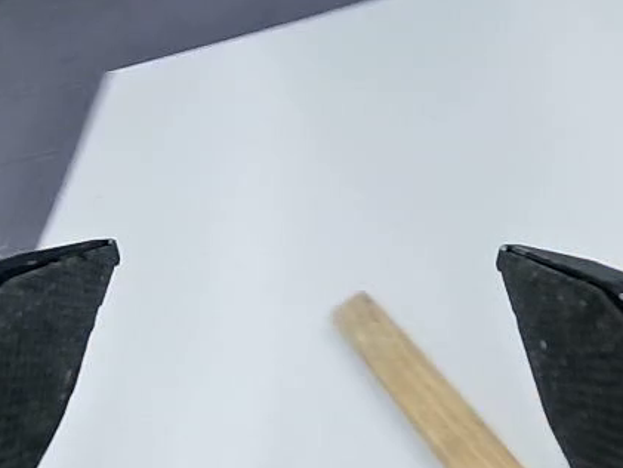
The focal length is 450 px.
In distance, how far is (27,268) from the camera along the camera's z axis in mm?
72

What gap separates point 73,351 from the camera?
8.8cm

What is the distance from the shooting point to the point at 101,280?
99 mm

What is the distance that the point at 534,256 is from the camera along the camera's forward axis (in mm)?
87

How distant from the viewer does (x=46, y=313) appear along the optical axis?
0.259ft
